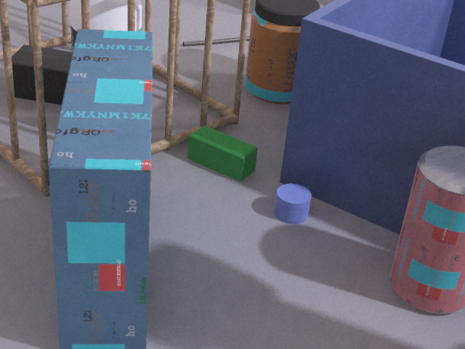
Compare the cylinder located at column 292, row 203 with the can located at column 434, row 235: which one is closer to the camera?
The can
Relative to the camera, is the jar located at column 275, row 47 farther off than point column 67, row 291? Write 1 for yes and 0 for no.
1
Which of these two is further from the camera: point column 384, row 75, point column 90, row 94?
Point column 384, row 75
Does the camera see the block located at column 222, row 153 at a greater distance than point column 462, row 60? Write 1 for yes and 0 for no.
0
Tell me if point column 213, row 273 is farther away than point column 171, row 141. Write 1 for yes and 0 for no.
0
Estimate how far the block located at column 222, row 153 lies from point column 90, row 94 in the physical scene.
22.5 cm
